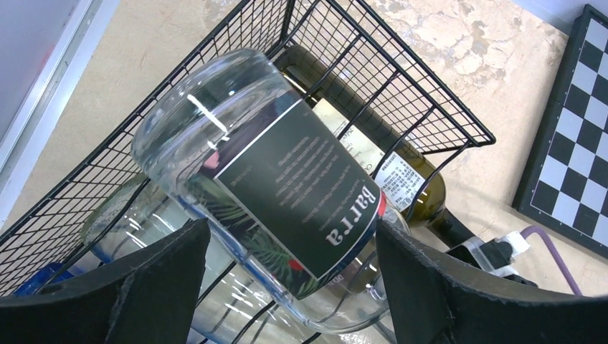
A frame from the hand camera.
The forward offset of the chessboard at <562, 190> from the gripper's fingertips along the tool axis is 16.8 cm.
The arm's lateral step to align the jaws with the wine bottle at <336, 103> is 3.3 cm right.
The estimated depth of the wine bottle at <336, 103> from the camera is 27.5 cm.
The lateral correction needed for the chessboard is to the right.
